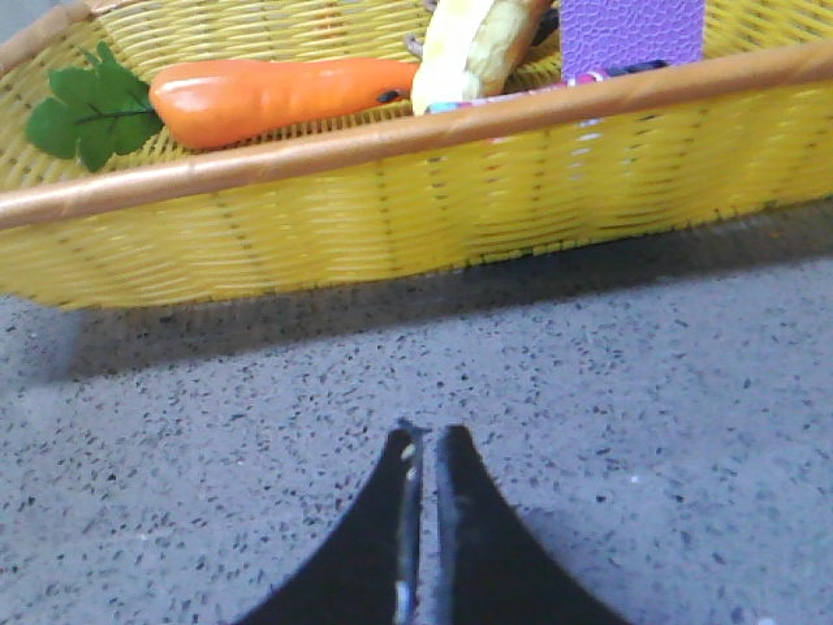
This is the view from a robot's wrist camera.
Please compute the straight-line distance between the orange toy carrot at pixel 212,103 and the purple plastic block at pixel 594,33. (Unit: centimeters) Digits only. 18.2
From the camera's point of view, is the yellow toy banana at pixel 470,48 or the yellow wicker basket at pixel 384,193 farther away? yellow toy banana
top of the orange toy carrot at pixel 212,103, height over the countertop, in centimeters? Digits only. 4.2
